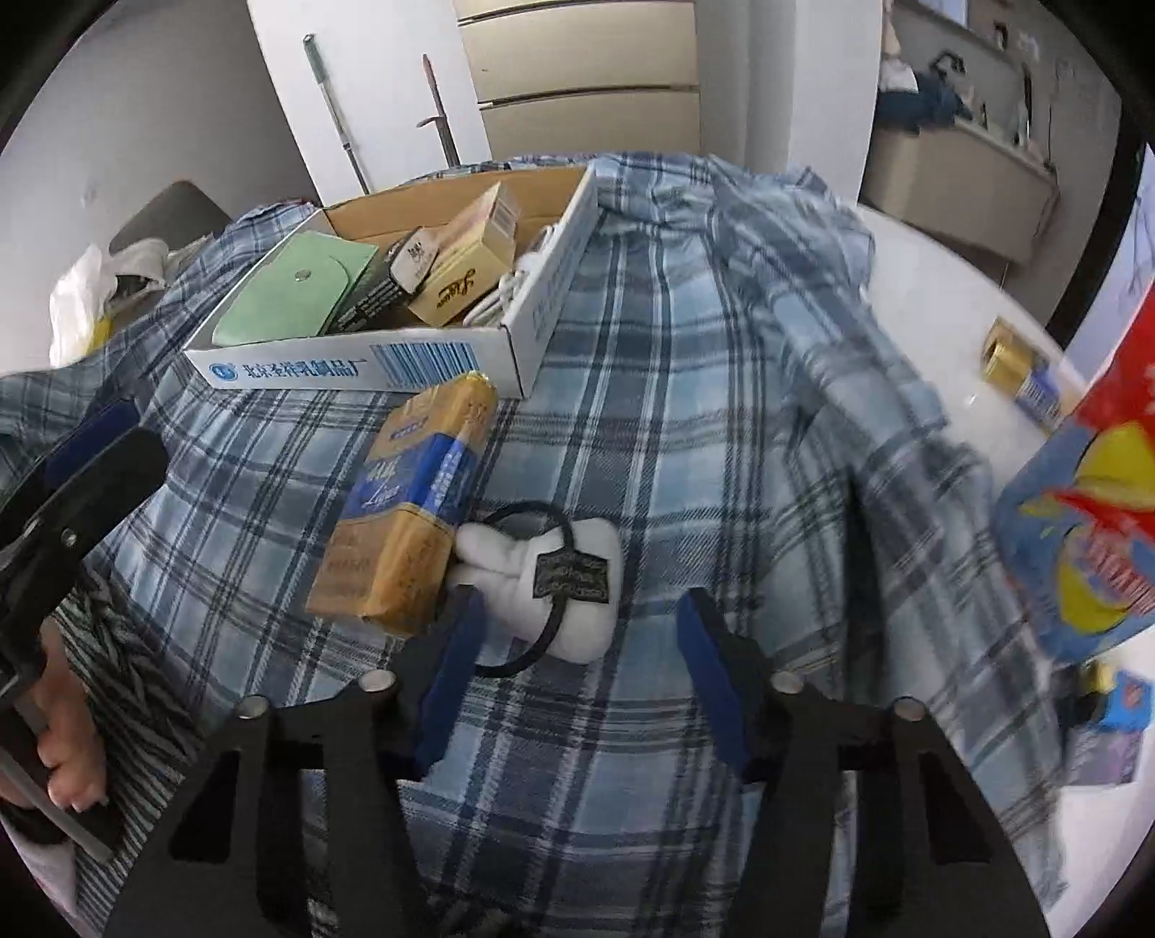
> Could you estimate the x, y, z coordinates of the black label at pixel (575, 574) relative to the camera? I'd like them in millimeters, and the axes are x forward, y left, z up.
(117, 0, -25)
